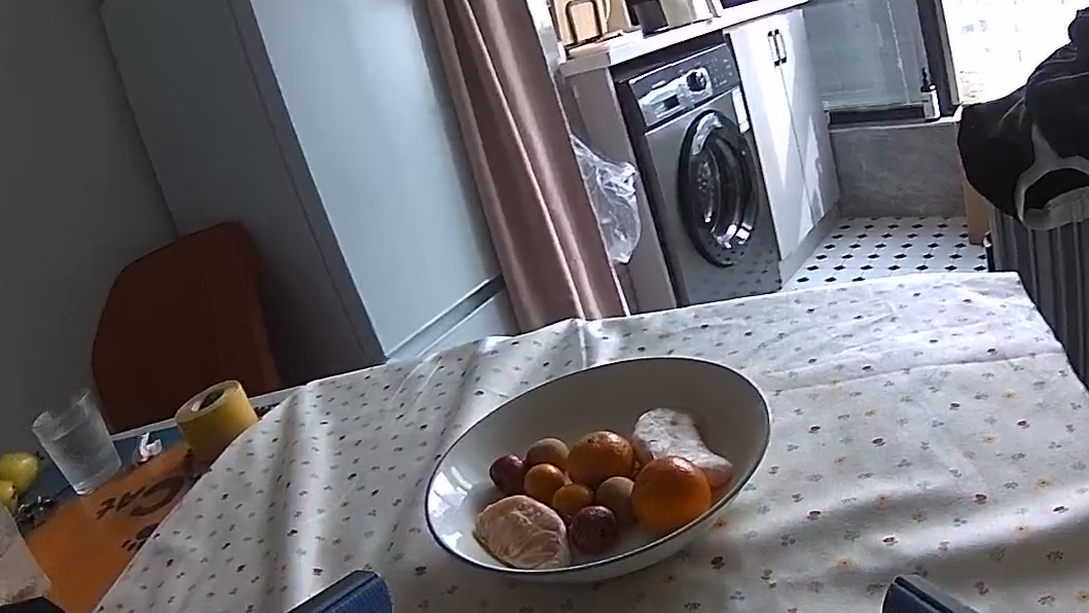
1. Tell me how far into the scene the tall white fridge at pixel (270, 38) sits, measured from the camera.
roughly 98.5 centimetres
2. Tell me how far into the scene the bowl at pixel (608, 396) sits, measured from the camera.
roughly 51.6 centimetres
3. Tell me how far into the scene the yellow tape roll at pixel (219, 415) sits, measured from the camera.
roughly 67.5 centimetres
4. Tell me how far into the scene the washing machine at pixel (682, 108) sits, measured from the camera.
roughly 190.1 centimetres
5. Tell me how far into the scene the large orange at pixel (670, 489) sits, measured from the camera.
roughly 38.7 centimetres
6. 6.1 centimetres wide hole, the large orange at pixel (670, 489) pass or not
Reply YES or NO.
YES
